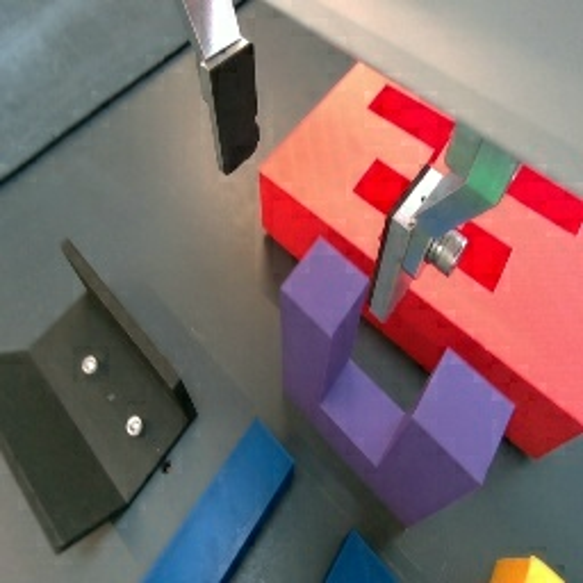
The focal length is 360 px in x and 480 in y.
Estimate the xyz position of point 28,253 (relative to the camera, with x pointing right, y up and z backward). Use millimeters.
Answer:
(-219, 24, -300)

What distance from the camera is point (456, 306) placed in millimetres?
212

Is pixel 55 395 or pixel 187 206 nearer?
pixel 55 395

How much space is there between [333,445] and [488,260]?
14.5 centimetres

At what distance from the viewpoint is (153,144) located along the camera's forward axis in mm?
356

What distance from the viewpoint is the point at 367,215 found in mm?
243

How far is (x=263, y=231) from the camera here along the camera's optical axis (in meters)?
0.308

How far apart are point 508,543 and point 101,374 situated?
0.895 feet

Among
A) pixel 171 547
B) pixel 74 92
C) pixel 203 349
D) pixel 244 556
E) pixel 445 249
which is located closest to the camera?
pixel 445 249

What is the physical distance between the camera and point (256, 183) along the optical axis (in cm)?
33.1

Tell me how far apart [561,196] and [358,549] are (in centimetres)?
23.4

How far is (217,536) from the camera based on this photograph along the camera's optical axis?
0.184 m

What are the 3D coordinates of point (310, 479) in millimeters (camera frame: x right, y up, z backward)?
(16, -89, -224)

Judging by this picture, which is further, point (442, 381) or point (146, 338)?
point (146, 338)

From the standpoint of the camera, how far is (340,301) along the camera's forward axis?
16.1 cm

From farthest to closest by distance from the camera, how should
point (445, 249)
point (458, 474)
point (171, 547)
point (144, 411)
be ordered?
point (144, 411) > point (171, 547) > point (458, 474) > point (445, 249)

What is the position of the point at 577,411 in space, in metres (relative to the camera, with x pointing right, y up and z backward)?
(0.153, -0.047, -0.185)

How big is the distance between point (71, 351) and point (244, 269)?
0.135 m

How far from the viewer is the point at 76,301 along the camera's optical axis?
0.892 feet

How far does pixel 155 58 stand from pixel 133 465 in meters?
0.342

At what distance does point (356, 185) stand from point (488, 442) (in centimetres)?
15.9

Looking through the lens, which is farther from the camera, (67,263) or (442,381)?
(67,263)

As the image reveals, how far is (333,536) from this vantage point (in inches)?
8.29
